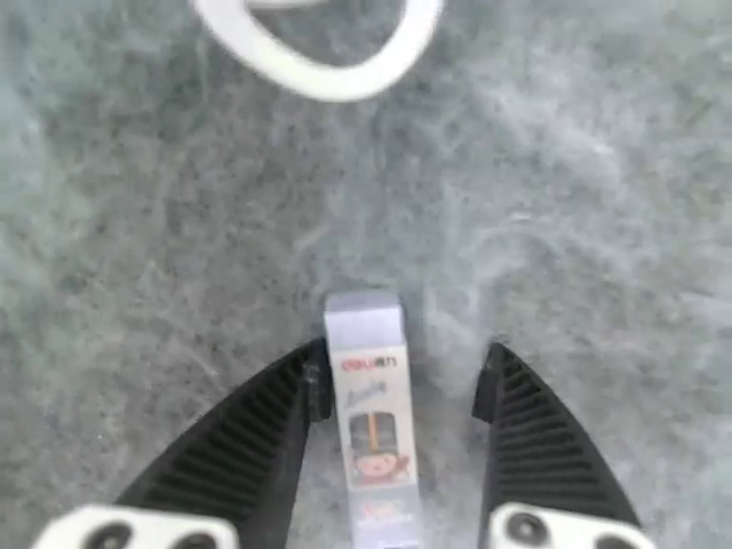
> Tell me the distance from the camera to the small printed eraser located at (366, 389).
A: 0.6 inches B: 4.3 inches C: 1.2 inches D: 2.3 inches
B
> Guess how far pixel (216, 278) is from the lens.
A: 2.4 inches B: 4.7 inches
B
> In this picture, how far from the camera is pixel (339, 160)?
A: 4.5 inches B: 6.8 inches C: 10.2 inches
A
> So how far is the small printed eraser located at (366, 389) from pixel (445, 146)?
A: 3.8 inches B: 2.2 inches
B
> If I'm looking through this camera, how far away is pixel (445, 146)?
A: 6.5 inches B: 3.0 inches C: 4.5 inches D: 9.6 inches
C
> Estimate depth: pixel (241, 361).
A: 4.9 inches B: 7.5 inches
A
